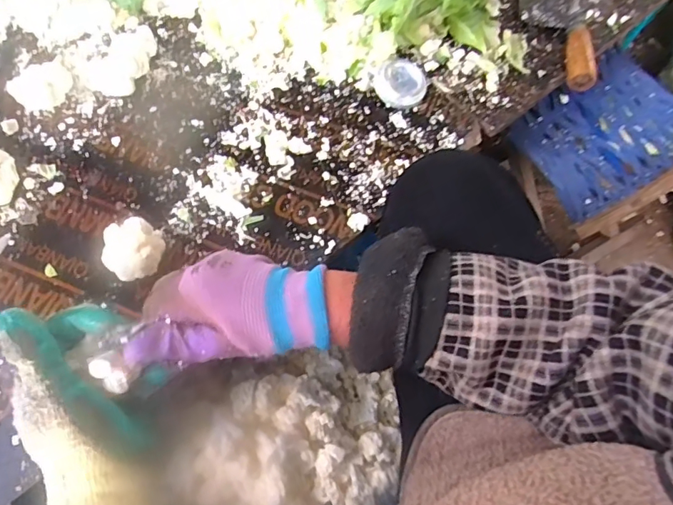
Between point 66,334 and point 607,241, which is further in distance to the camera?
point 607,241

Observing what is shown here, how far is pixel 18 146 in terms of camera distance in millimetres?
554

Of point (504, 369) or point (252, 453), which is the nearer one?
point (504, 369)

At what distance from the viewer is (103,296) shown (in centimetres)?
48.9

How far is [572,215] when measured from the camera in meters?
0.702

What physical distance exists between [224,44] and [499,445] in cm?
56.8

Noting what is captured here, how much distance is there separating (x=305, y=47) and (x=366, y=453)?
0.517 m

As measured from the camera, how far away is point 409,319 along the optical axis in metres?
0.340

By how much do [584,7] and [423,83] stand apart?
0.320 m

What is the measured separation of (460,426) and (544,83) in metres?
0.485

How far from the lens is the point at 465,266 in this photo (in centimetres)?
36.5

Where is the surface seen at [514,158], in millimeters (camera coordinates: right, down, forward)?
(300, -157, 832)

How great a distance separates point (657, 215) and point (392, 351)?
937mm

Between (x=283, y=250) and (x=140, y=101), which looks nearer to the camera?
(x=283, y=250)

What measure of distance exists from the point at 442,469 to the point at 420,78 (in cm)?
46.3

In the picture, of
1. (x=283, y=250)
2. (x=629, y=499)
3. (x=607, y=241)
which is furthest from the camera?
(x=607, y=241)

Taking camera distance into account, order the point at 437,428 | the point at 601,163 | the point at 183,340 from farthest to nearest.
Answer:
the point at 601,163
the point at 437,428
the point at 183,340

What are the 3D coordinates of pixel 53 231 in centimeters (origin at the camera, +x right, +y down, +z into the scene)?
(-30.5, -2.2, 51.5)

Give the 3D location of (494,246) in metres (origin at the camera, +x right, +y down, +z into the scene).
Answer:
(0.157, -0.006, 0.489)

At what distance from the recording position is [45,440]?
28.9 cm

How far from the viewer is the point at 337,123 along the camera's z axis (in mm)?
595

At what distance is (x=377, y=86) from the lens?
2.009ft

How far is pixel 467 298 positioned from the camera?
35.0 centimetres
